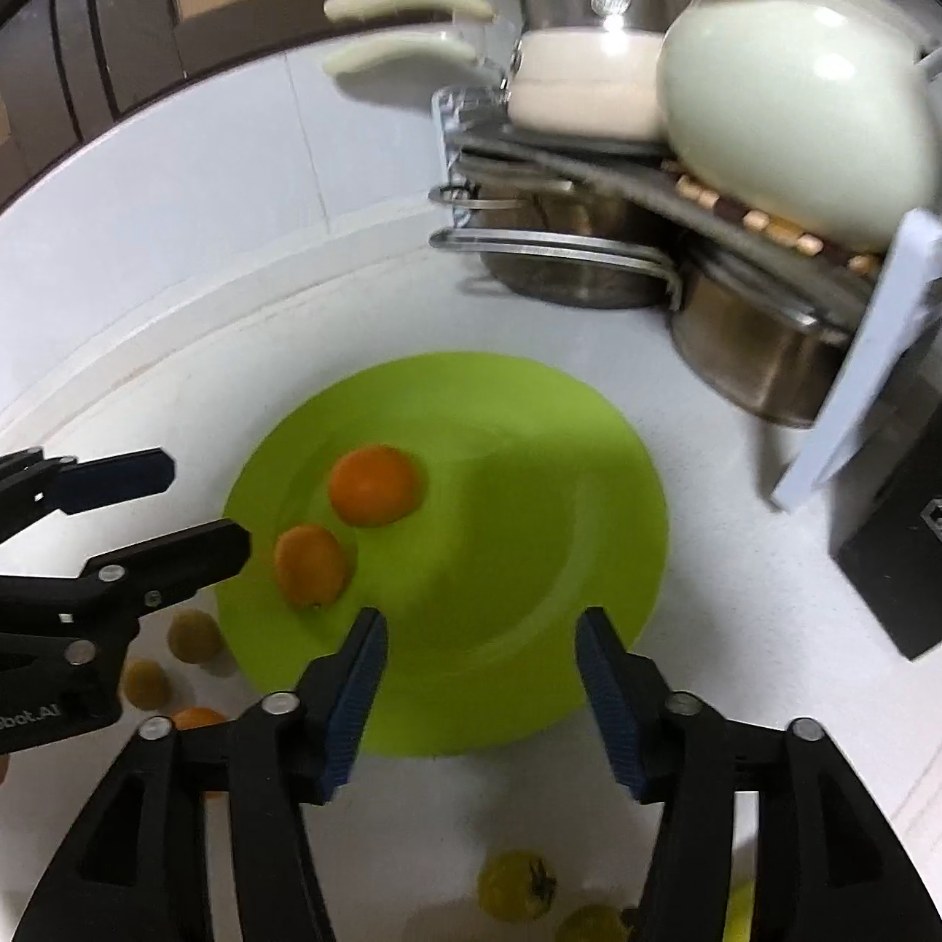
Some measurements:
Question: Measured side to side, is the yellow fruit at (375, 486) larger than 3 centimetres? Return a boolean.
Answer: True

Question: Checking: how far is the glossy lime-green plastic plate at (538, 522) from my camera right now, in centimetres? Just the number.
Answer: 20.9

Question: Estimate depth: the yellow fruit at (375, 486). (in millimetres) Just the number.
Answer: 201

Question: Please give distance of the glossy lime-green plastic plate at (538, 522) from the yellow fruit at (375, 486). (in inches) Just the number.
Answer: 3.0

